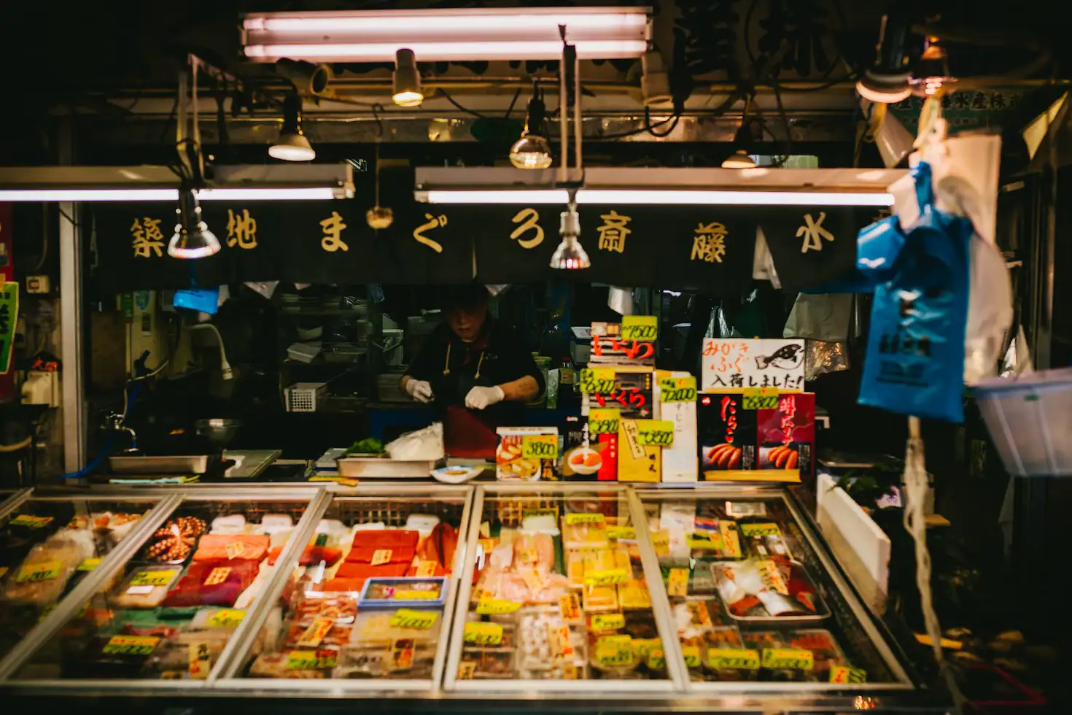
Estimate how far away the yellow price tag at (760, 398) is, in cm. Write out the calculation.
Edge pixels: (742, 398), (779, 397)
Real span ≈ 26.4 cm
Apparent span = sqrt((779 - 742)^2 + (398 - 397)^2) = 37 px
Focal length ≈ 650 px
Distance from the camera = focal length * real span / apparent span = 650 * 26.4 / 37 = 463.8 cm
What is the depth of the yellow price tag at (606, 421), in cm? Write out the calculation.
Edge pixels: (587, 417), (620, 417)
Real span ≈ 23.6 cm
Apparent span = 620 - 587 = 33 px
Distance from the camera = focal length * real span / apparent span = 650 * 23.6 / 33 = 464.8 cm
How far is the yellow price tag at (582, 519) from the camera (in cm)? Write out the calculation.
Edge pixels: (564, 518), (605, 519)
Real span ≈ 27.7 cm
Apparent span = sqrt((605 - 564)^2 + (519 - 518)^2) = 41 px
Distance from the camera = focal length * real span / apparent span = 650 * 27.7 / 41 = 439.1 cm
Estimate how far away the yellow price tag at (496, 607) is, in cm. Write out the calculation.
Edge pixels: (476, 606), (520, 606)
Real span ≈ 25.9 cm
Apparent span = 520 - 476 = 44 px
Distance from the camera = focal length * real span / apparent span = 650 * 25.9 / 44 = 382.6 cm
